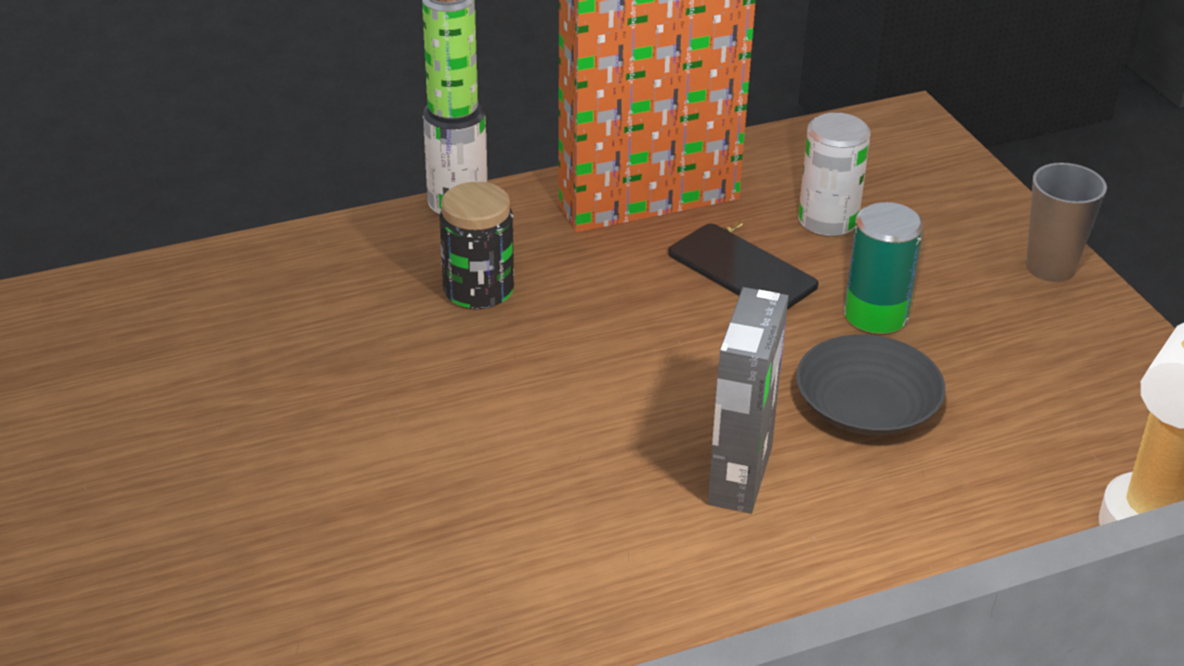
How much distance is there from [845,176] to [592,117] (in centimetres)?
27.6

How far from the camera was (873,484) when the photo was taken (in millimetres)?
1578

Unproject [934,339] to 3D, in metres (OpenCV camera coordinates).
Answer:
(0.346, 0.007, 1.744)

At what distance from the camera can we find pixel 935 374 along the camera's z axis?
1.66m

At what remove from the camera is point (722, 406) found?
1.48m

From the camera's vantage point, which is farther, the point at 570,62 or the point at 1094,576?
the point at 570,62

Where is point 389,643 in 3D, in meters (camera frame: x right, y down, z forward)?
(-0.166, 0.255, 1.421)

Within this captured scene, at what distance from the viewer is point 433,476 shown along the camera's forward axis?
157.7 cm

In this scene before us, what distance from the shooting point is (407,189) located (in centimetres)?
339.4

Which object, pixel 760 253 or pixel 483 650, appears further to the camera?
pixel 760 253

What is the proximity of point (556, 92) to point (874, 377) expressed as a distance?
210.5cm

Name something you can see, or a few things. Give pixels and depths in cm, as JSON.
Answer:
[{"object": "box", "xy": [746, 399], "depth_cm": 146.5}]

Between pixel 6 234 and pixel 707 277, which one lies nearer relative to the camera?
pixel 707 277

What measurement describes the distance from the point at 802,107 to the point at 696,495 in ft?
7.25

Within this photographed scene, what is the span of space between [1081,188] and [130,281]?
997mm

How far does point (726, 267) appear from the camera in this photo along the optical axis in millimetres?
1820

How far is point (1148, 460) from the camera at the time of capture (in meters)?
1.47

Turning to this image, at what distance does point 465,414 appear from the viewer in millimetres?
1644
